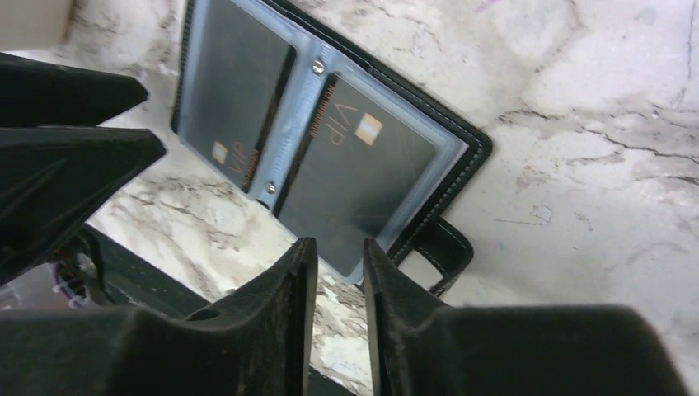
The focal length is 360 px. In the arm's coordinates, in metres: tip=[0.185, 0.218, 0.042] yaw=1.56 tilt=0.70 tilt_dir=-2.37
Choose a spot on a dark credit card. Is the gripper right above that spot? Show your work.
Dark credit card: at (363, 158)
Spot straight below the gripper: (362, 226)
Error right in the picture ≈ 0.001 m
Error up in the picture ≈ 0.033 m
Picture right, in the arm's axes = (cos(yaw), sin(yaw)) = (cos(1.56), sin(1.56)) = (0.011, 1.000)
Picture up, in the arm's axes = (-sin(yaw), cos(yaw)) = (-1.000, 0.011)
Move = error right × picture right + error up × picture up = 0.001 × (0.011, 1.000) + 0.033 × (-1.000, 0.011) = (-0.033, 0.001) m
New position = tip + move = (0.185, 0.218) + (-0.033, 0.001) = (0.152, 0.219) m
Length of the move = √((-0.033)² + 0.001²) = 0.033 m
Lined up (within 0.02 m)? 0.033 ≥ 0.02, so no
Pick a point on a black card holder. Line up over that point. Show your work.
Black card holder: at (428, 235)
Spot straight below the gripper: (362, 226)
Error right in the picture ≈ 0.028 m
Error up in the picture ≈ -0.001 m
Picture right, in the arm's axes = (cos(yaw), sin(yaw)) = (cos(1.56), sin(1.56)) = (0.011, 1.000)
Picture up, in the arm's axes = (-sin(yaw), cos(yaw)) = (-1.000, 0.011)
Move = error right × picture right + error up × picture up = 0.028 × (0.011, 1.000) + (-0.001) × (-1.000, 0.011) = (0.001, 0.028) m
New position = tip + move = (0.185, 0.218) + (0.001, 0.028) = (0.186, 0.246) m
Length of the move = √(0.001² + 0.028²) = 0.028 m
Lined up to begin with (within 0.02 m)? 0.028 ≥ 0.02, so no
